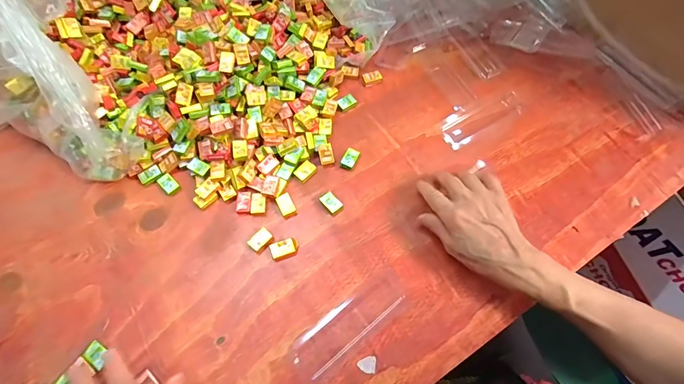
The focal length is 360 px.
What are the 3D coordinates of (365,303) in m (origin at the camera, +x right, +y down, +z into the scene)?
(0.025, 0.118, 0.382)

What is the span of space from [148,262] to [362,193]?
10.05 inches

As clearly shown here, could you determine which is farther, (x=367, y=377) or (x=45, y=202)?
(x=45, y=202)

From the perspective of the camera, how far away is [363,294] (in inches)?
15.22

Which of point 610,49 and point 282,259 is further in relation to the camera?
point 610,49

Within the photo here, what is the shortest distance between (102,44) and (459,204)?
1.712ft

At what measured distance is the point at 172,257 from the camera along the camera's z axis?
0.402 m

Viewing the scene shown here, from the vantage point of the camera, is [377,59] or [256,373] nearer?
[256,373]

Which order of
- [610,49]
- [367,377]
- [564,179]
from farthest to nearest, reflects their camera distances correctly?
[610,49] → [564,179] → [367,377]

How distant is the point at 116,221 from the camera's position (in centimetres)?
42.1

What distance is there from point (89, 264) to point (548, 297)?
474 mm

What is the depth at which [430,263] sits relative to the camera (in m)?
0.399

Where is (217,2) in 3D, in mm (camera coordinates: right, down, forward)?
(-185, -282, 536)

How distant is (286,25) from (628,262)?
90.9 cm

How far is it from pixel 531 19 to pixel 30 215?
0.737 m

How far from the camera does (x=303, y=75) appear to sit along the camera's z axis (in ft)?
1.654

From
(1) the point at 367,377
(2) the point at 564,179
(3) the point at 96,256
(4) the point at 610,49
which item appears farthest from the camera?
(4) the point at 610,49

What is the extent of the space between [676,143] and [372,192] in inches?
16.12

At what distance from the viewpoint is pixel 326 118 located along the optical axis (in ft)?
1.567

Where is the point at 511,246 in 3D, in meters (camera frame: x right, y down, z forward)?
(0.164, 0.053, 0.349)

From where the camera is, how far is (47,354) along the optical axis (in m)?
0.358

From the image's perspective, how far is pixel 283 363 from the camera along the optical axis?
355 millimetres

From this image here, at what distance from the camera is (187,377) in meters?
0.348
